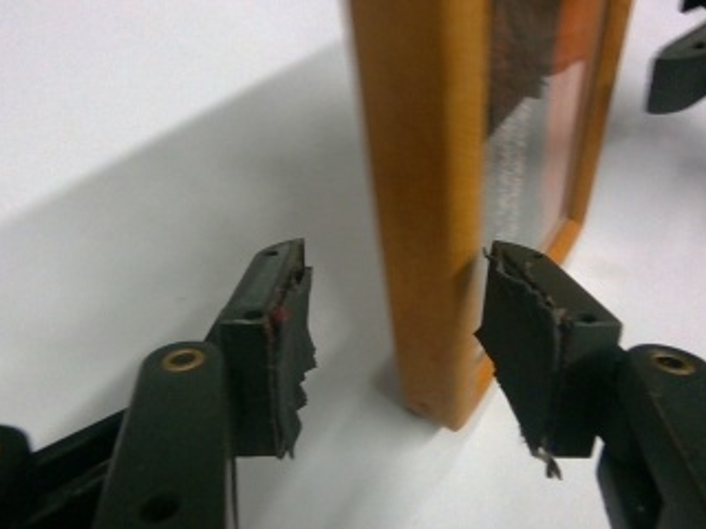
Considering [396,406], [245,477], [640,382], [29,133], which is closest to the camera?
[640,382]

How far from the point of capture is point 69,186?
17.5cm

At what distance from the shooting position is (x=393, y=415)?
15.9 cm

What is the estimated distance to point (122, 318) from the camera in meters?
0.154

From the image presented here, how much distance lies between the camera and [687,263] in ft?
0.767

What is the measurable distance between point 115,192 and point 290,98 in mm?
93

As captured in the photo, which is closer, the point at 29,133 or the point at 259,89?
the point at 29,133

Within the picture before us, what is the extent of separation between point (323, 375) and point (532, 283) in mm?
97

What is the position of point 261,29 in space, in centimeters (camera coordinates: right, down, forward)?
(-4.8, -12.3, 25.0)

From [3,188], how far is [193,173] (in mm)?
65

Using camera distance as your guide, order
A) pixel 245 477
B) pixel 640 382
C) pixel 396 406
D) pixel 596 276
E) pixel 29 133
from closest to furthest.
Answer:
pixel 640 382, pixel 245 477, pixel 396 406, pixel 29 133, pixel 596 276

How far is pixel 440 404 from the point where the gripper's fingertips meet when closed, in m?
0.048

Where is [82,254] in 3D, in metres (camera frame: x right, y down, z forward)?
(-0.092, -0.003, 0.162)

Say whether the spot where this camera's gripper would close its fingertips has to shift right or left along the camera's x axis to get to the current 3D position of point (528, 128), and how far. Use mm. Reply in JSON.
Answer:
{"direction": "right", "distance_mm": 34}

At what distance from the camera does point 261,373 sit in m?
0.074

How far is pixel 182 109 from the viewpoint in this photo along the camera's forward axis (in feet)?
0.682

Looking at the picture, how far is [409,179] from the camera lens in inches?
3.20

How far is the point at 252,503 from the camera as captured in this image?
0.135 m

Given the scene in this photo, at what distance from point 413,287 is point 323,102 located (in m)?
0.161

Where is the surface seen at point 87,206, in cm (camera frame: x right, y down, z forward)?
(-9.6, -2.1, 17.2)

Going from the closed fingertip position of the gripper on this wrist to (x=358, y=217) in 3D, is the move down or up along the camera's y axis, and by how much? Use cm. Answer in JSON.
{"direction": "up", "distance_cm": 2.2}

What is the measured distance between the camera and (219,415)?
6.0 cm

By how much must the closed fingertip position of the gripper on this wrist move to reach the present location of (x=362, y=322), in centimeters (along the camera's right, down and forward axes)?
(-0.6, 1.9, 6.3)

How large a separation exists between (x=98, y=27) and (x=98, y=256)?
0.417 feet

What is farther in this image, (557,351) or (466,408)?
(466,408)

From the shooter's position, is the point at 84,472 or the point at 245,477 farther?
the point at 245,477

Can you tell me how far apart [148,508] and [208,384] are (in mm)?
19
